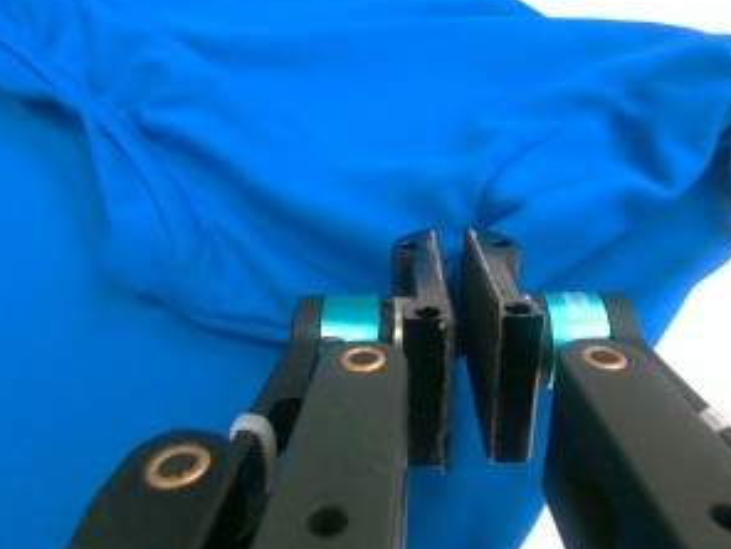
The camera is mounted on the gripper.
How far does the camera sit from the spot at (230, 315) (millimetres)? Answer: Around 133 millimetres.
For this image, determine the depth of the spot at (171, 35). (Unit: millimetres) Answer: Roughly 180 millimetres from the viewpoint.
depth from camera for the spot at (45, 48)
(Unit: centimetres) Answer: Around 18.1 centimetres.
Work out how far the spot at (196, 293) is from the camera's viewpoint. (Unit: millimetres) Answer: The depth is 133 millimetres.
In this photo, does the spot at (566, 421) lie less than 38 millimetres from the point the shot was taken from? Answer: no
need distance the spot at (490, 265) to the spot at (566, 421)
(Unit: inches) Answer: Roughly 1.3 inches.
